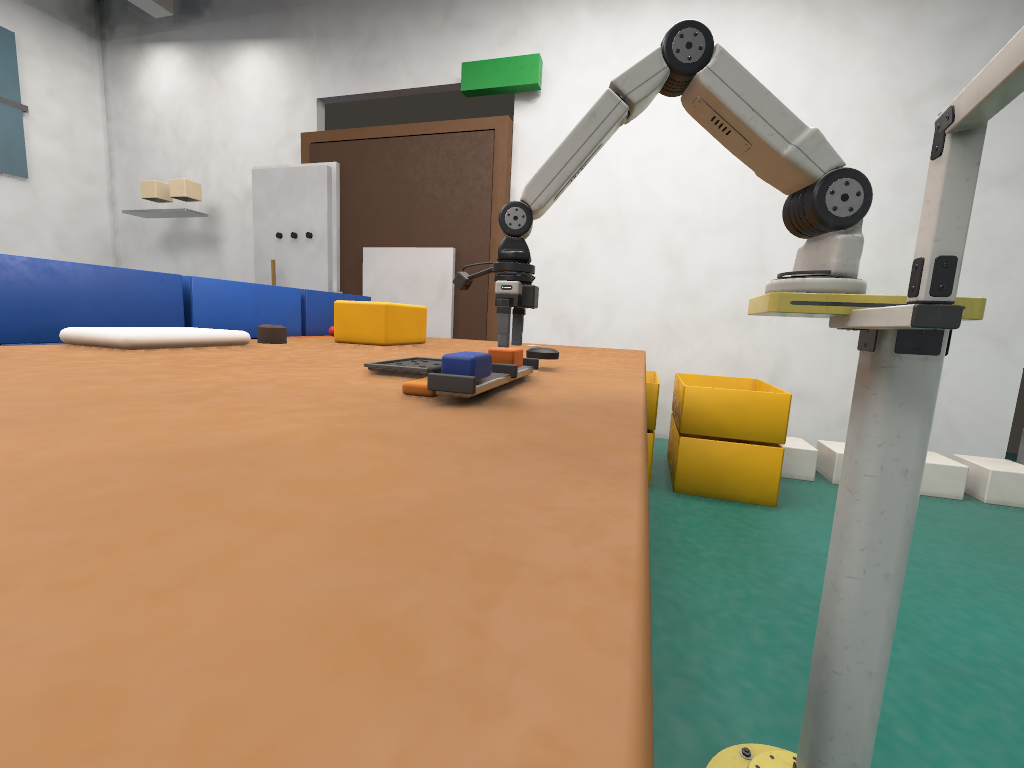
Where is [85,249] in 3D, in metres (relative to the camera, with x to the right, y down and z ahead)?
(-5.018, -1.582, 5.264)

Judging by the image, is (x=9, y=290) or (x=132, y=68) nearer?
(x=9, y=290)

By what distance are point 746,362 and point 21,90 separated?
762.7cm

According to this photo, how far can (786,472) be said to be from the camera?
9.874 feet

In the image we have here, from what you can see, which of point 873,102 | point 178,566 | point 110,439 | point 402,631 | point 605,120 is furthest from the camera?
point 873,102

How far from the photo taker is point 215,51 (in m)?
4.806

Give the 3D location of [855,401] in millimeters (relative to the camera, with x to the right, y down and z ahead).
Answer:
(561, 29, 731)

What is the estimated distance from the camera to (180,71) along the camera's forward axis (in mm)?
4965

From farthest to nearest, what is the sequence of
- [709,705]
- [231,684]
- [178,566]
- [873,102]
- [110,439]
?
[873,102] → [709,705] → [110,439] → [178,566] → [231,684]

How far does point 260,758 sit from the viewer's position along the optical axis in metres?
0.125

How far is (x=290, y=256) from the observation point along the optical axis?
4.499 metres

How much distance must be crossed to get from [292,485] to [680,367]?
388.3 cm

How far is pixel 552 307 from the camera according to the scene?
4102 millimetres

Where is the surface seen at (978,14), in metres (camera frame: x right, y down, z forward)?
(3.174, -2.514, 3.044)

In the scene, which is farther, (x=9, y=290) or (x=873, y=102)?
(x=873, y=102)

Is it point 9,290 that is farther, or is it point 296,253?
point 296,253

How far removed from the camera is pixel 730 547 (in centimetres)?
201.1

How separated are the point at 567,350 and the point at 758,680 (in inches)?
56.33

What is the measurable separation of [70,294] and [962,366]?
5.463m

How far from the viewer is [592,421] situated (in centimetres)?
59.0

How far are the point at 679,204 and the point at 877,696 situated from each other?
3669 mm

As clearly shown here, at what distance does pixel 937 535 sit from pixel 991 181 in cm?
264.5

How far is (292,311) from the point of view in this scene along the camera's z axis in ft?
10.756
